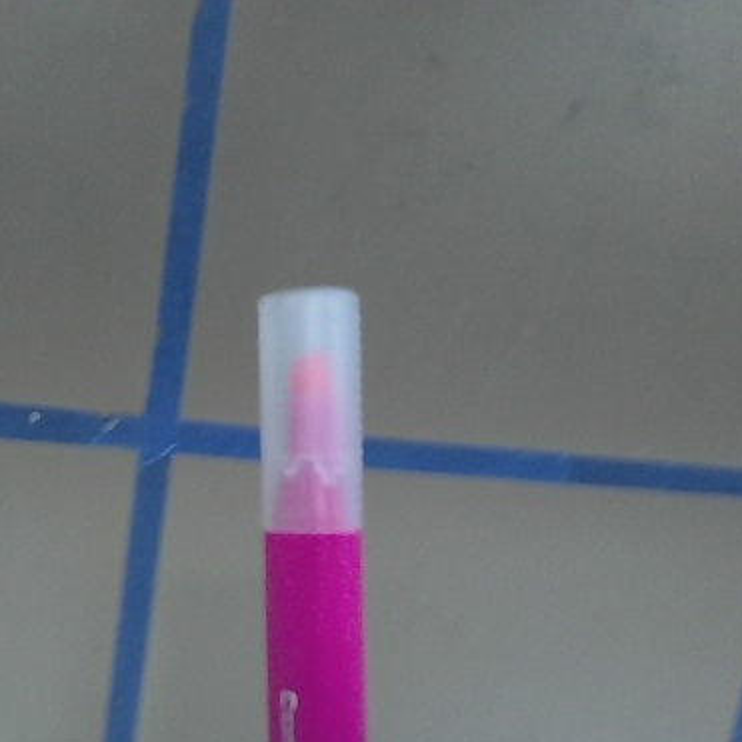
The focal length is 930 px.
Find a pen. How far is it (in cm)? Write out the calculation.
Pixel: (309, 327)
Edges: (266, 624), (362, 622)
Apparent size = sqrt((362 - 266)**2 + (624 - 622)**2) = 96 px
True size ~ 1.3 cm
Distance = focal length * true size / apparent size = 930 * 1.3 / 96 = 12.6 cm
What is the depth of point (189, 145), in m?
0.25
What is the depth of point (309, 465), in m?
0.13
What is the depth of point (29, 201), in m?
0.24
